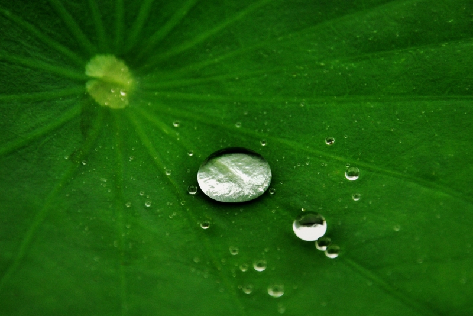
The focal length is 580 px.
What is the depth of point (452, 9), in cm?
10.6
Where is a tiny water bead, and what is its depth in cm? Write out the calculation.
Location: (234, 175)
Opposite edges: (197, 177), (271, 173)
Apparent size = sqrt((271 - 197)^2 + (177 - 173)^2) = 74 px
Real size ≈ 1.3 cm
Distance from the camera = focal length * real size / apparent size = 580 * 1.3 / 74 = 10.2 cm
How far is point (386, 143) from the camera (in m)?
0.10
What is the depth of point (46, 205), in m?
0.10
